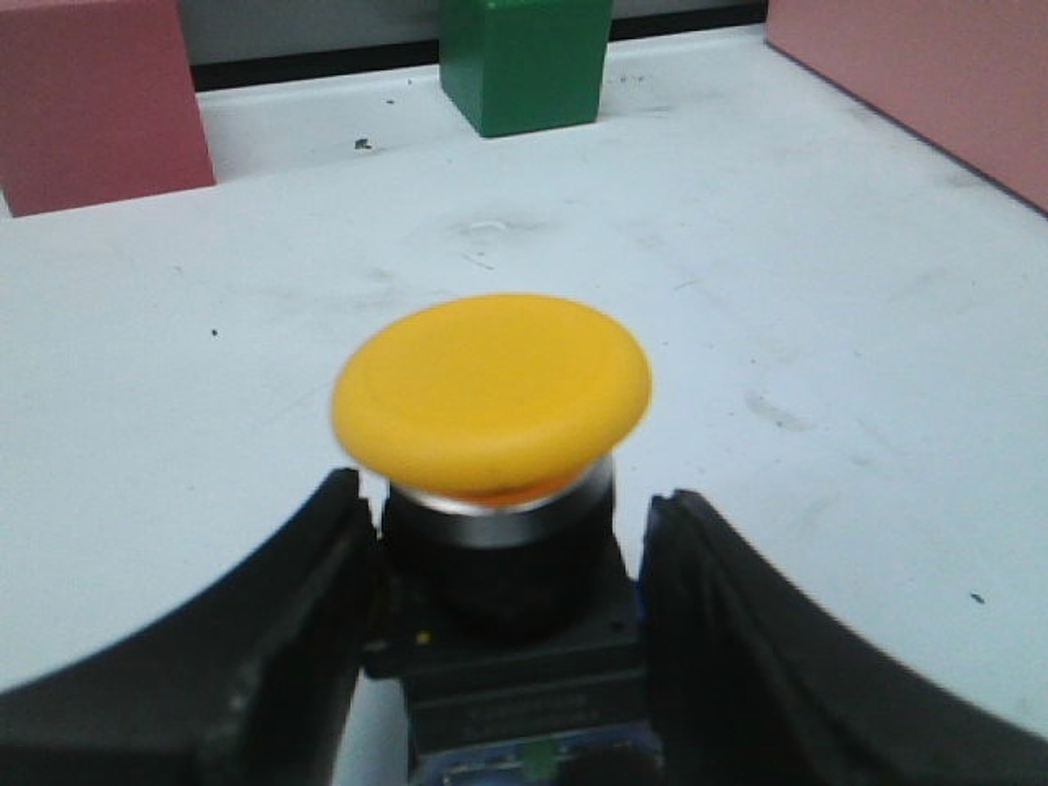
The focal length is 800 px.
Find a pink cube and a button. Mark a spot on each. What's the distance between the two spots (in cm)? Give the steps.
Pink cube: pixel (100, 115), depth ≈ 23.5 cm
Button: pixel (488, 397), depth ≈ 9.9 cm
Gap in the image plane ≈ 14.0 cm
Depth gap = 23.5 - 9.9 = 13.6 cm
Distance = √(gap in the image plane² + depth gap²) = √(14.0² + 13.6²) = 19.5 cm
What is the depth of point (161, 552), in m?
0.16
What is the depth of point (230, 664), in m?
0.07
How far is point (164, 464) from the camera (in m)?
0.18
